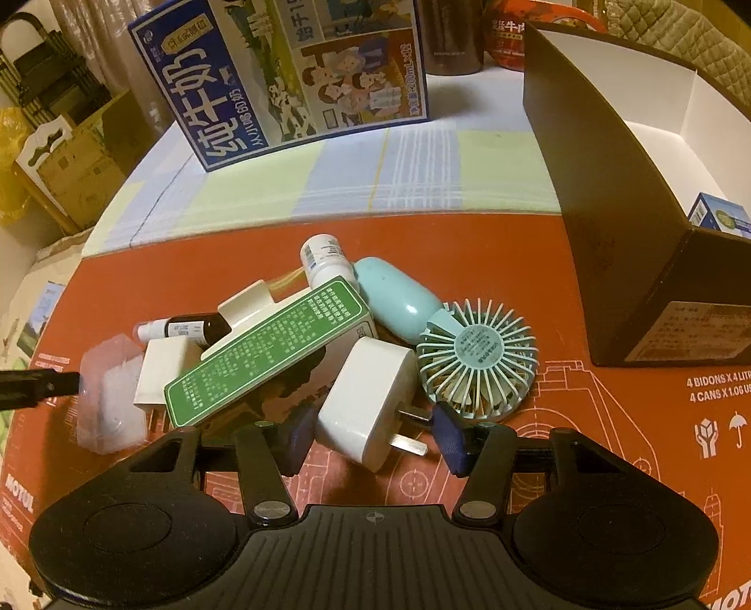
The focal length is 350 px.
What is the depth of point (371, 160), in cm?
31.6
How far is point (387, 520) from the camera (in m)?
0.06
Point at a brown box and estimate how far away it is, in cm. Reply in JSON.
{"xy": [611, 98], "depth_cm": 28.5}
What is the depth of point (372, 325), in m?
0.17
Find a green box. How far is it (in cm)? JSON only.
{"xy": [309, 339], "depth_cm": 16.0}
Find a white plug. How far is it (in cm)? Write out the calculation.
Position in the image: (358, 418)
Edges: (357, 463), (413, 351)
Size in the image = √((413 - 357)² + (463 - 351)²) = 125 px
Actual size ≈ 5.6 cm
Distance = focal length × actual size / size in the image = 350 × 5.6 / 125 = 15.7 cm
